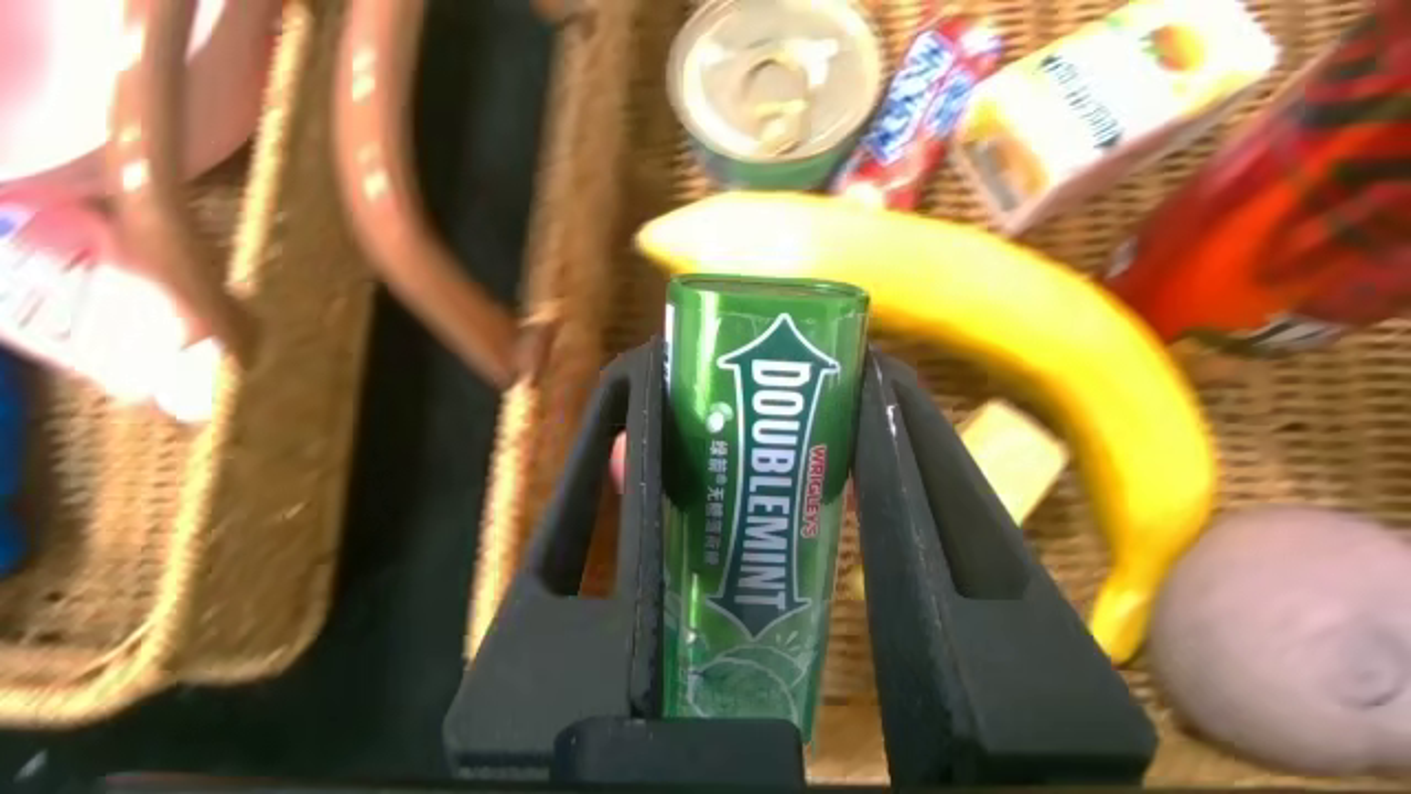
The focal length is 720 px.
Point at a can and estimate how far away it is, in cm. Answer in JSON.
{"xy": [770, 80], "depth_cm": 22.7}
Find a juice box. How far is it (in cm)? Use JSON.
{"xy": [1103, 89], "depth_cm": 21.1}
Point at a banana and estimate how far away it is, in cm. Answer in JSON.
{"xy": [1037, 331], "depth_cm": 19.6}
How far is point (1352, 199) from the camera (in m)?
0.14
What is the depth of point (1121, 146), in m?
0.21
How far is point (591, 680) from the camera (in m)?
0.07
